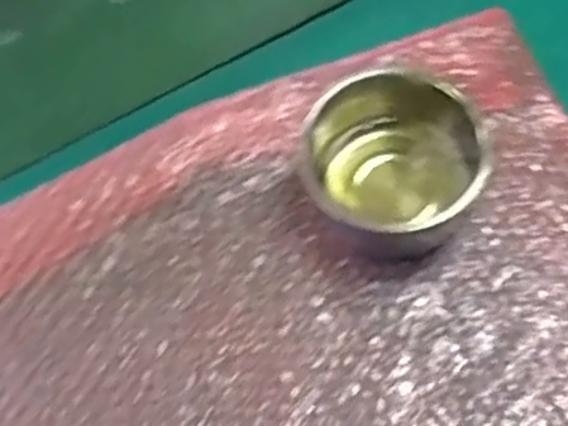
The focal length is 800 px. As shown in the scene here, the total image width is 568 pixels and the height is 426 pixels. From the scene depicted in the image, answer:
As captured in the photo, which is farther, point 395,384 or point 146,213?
point 146,213

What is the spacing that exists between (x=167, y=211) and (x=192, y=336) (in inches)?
3.70

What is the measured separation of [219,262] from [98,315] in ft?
0.284

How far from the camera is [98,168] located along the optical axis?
0.591 m

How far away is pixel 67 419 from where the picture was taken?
0.534 m

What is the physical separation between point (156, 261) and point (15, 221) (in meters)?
0.102

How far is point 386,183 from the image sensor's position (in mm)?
577

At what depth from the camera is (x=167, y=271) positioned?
1.870 feet

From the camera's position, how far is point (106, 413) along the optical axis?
535 millimetres

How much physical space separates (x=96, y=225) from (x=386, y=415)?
0.239 metres

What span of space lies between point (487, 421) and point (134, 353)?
9.19 inches

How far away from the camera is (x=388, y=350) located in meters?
0.523

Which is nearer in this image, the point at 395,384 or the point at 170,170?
the point at 395,384

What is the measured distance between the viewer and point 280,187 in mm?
586

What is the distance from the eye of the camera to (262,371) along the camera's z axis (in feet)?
1.743

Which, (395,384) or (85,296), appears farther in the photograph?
(85,296)

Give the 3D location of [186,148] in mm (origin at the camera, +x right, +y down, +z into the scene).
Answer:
(-69, -47, 592)

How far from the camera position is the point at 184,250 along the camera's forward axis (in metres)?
0.579

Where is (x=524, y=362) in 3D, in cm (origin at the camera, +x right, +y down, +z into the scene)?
(15.6, 9.7, 51.1)

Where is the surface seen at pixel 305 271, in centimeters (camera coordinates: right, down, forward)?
(1.6, 4.0, 55.6)

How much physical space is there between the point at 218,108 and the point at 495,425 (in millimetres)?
297
